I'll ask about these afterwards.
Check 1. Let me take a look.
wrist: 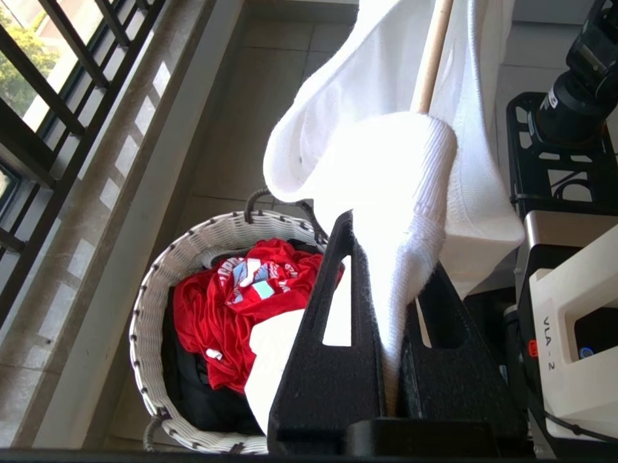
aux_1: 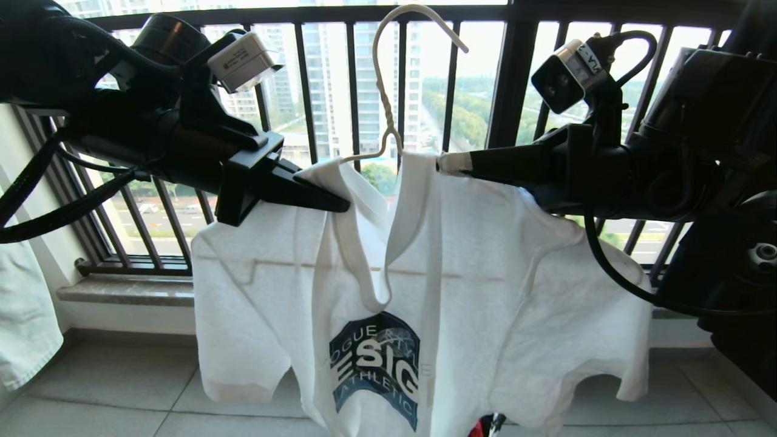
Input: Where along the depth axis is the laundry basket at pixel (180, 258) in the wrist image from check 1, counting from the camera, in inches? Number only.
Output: 28.8
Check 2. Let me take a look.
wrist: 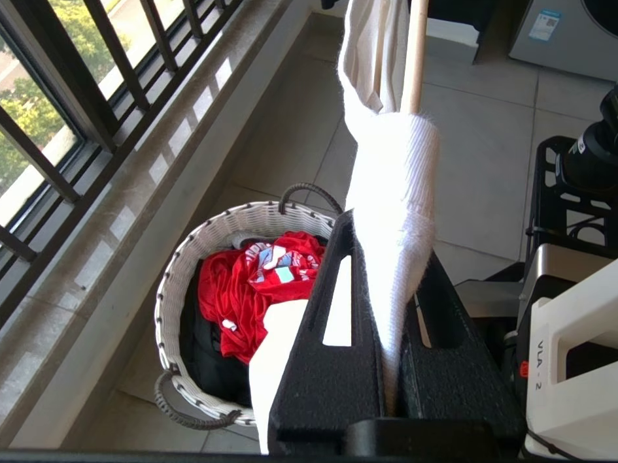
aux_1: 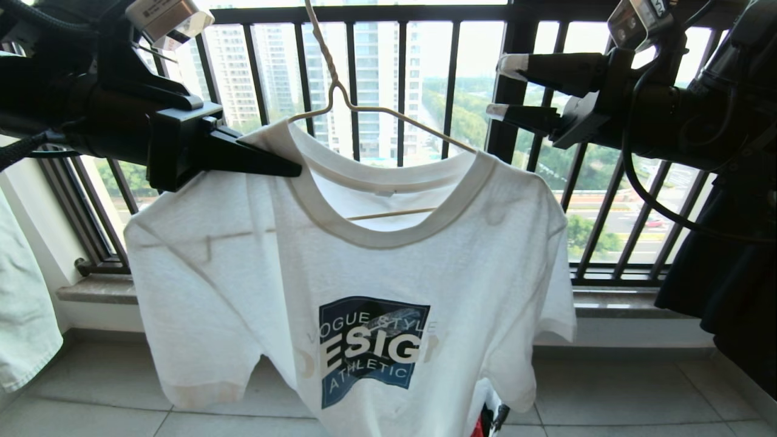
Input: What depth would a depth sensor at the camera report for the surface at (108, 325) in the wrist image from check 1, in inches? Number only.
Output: 33.4
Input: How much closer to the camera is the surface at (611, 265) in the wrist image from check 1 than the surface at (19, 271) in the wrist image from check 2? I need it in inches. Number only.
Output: 15.1
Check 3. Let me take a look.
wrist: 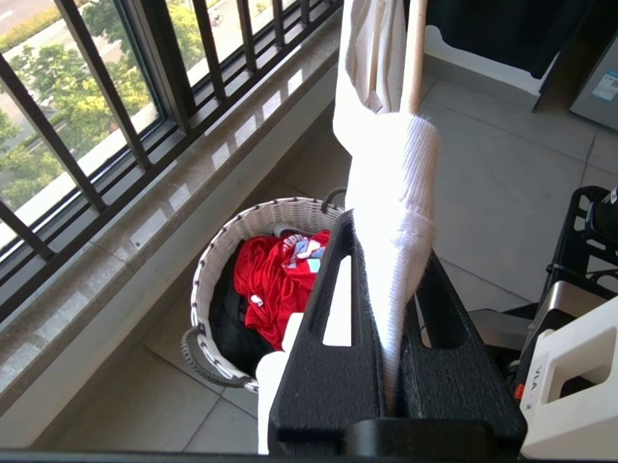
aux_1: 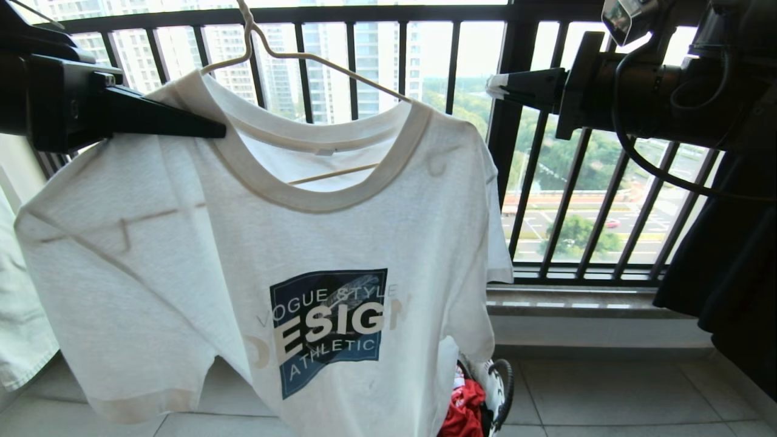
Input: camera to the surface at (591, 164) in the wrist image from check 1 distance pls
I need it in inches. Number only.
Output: 23.0
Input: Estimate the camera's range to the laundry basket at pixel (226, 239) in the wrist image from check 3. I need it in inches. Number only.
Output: 32.8
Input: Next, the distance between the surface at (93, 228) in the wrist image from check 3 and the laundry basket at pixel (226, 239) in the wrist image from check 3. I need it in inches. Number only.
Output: 10.1
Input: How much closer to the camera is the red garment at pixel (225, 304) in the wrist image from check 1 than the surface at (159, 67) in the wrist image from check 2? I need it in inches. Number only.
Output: 12.8
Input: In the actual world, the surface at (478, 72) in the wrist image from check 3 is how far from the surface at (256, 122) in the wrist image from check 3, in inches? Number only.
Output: 36.3
